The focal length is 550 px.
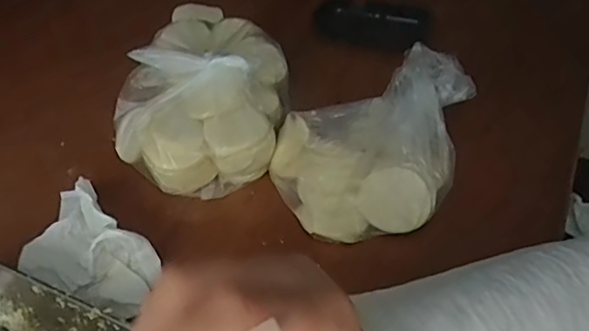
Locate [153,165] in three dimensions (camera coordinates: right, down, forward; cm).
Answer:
(-10.5, 0.0, 40.9)

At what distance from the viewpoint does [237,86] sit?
425mm

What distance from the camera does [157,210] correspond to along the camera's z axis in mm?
415

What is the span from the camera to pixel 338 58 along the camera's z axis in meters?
0.539

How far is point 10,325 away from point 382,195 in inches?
10.06

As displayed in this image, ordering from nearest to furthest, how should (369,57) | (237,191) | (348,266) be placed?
1. (348,266)
2. (237,191)
3. (369,57)

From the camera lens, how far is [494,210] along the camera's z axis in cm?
42.7

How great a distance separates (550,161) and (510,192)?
0.037m

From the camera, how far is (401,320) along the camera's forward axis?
0.253 metres

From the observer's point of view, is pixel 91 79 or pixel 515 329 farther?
pixel 91 79

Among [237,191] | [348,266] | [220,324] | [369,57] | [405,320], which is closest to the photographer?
[220,324]

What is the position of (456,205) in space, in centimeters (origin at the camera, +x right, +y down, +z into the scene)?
(13.5, 3.3, 45.6)

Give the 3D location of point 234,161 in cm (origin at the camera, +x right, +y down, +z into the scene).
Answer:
(-4.3, -0.3, 40.0)

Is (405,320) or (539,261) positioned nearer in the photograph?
(405,320)

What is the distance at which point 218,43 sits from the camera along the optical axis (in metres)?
0.481

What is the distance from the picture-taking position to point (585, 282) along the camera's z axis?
0.276m

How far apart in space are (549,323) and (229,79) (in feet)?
0.914

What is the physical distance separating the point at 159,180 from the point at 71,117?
0.155 m

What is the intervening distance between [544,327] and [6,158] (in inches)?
17.23

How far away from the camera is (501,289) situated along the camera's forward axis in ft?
0.887

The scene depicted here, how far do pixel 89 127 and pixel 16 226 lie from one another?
4.54 inches

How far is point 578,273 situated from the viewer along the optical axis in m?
0.279

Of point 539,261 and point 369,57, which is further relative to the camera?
point 369,57
